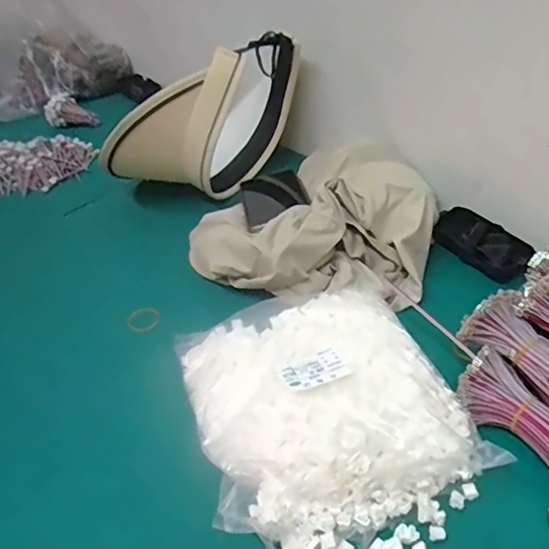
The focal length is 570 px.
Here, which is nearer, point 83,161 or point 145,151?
point 145,151

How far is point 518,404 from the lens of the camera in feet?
1.374

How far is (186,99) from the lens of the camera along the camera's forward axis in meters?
0.617

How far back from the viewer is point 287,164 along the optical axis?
2.566ft

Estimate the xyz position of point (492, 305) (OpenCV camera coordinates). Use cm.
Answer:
(17.1, 2.4, 44.1)

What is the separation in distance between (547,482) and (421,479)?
0.089m

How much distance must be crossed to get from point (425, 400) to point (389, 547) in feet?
0.336

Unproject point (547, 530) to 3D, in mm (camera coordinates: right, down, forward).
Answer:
(180, 169, 374)

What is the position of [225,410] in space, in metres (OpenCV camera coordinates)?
(-0.038, 0.105, 0.444)

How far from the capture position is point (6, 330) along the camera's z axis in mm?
759

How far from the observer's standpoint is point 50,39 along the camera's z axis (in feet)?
3.391

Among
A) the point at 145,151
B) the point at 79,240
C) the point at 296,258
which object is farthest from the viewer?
the point at 79,240

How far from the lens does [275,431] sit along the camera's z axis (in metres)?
0.411

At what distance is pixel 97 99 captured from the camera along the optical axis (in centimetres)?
106.6

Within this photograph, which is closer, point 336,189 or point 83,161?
point 336,189

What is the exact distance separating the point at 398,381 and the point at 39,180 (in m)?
0.627

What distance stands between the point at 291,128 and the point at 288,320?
0.350 meters

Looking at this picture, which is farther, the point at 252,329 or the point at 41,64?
the point at 41,64

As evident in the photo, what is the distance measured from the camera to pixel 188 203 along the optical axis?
79.2 centimetres

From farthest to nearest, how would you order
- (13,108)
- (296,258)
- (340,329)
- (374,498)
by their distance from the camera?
1. (13,108)
2. (296,258)
3. (340,329)
4. (374,498)

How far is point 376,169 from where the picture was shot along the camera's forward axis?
1.934 ft

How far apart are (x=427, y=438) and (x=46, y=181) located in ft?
2.138

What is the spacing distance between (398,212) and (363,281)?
85 millimetres
